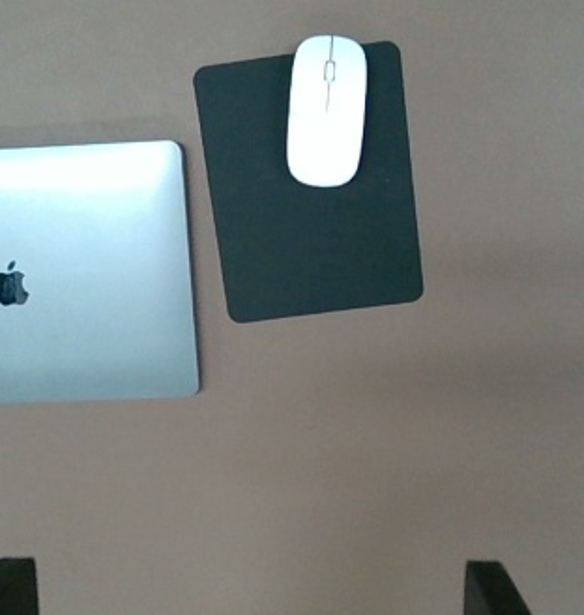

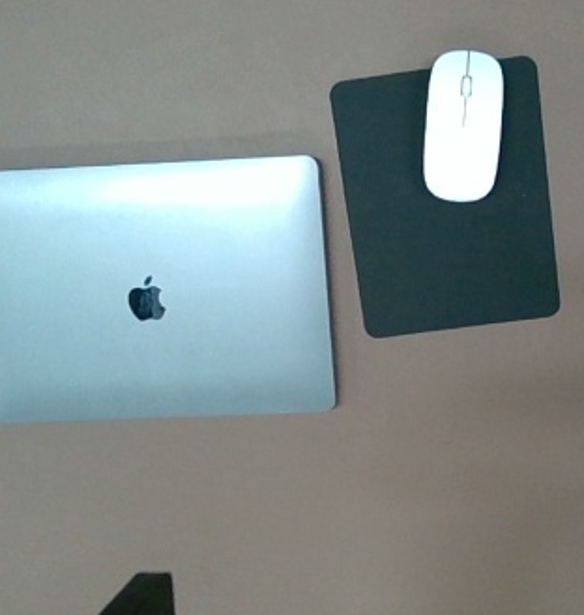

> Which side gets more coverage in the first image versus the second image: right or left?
right
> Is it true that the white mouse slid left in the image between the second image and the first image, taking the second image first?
yes
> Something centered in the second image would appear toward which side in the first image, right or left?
left
